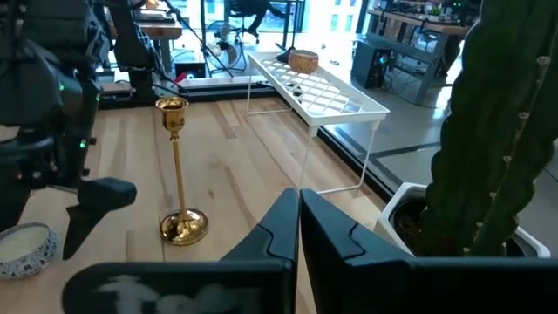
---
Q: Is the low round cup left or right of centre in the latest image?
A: Left
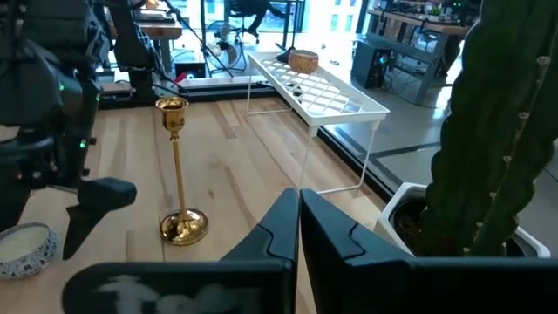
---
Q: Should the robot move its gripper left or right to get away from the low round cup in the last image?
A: Right
